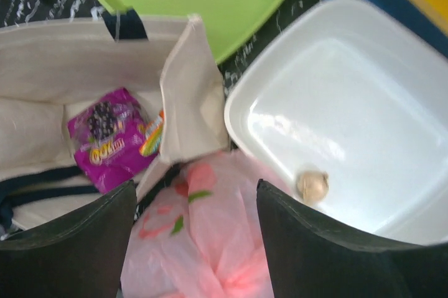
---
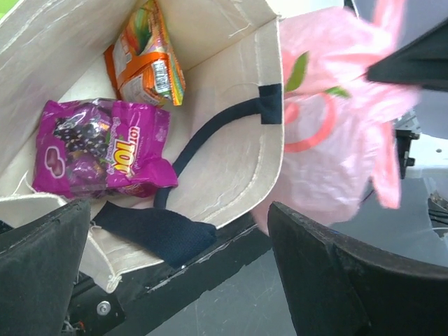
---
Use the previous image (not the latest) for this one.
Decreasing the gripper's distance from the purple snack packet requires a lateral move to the left.
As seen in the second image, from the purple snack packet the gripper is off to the right.
